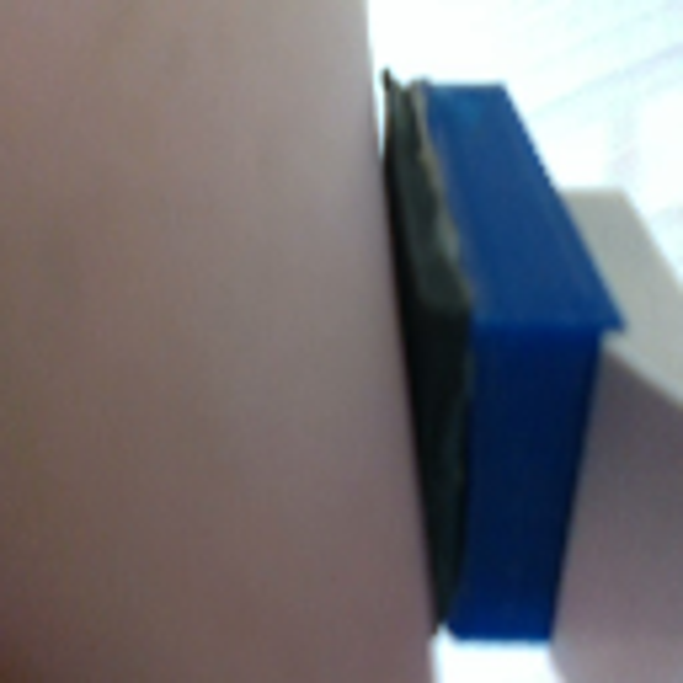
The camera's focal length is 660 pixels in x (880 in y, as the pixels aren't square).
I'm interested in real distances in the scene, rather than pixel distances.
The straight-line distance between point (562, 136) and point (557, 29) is 2.8 cm.
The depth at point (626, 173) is 24.2 cm.
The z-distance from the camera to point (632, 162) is 24.0 cm.
